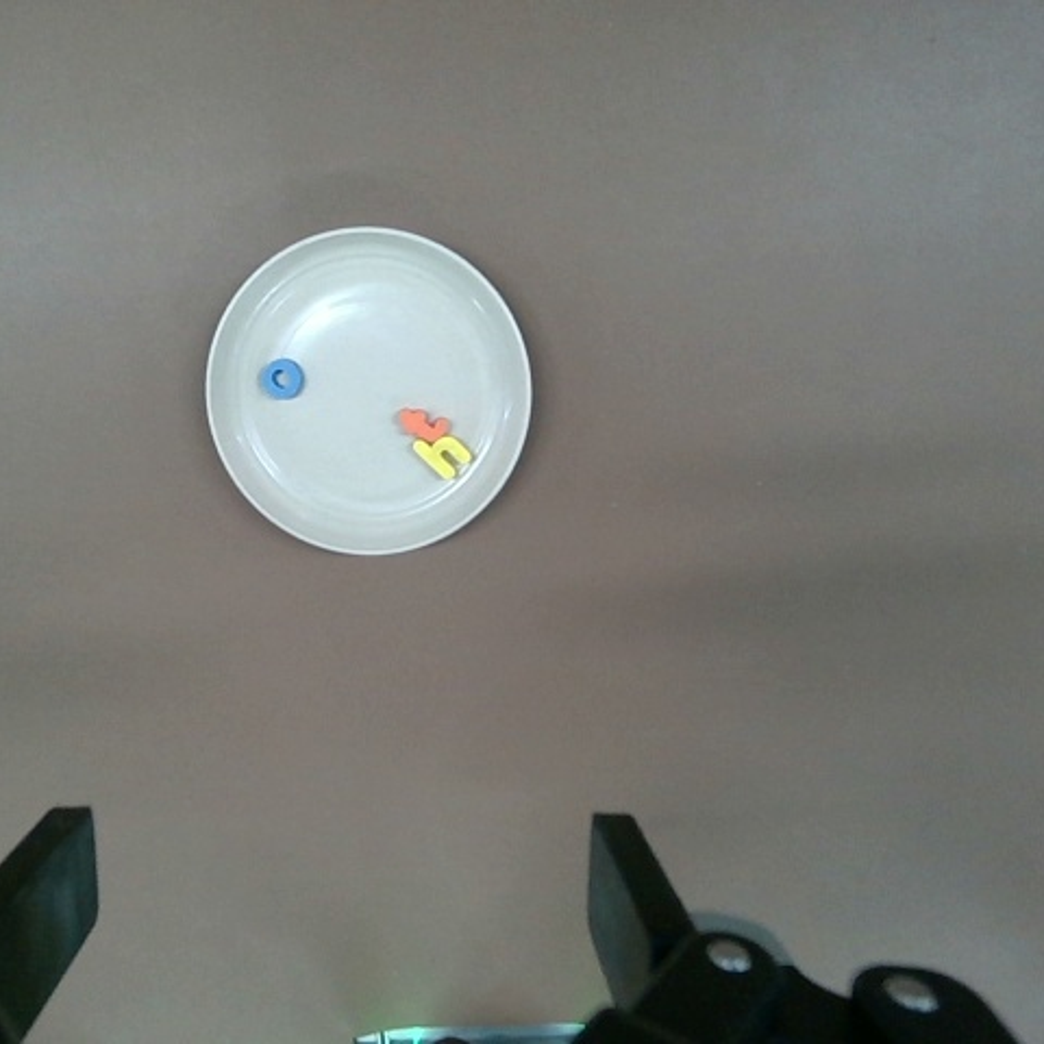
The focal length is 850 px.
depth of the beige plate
54.7 cm

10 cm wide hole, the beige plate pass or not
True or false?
false

